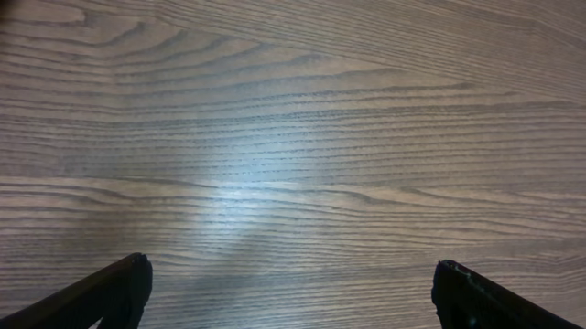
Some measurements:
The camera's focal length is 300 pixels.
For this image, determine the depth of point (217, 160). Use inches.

9 in.

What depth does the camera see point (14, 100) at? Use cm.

20 cm.

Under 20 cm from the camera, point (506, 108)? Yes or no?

No.

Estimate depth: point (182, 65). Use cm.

23 cm.

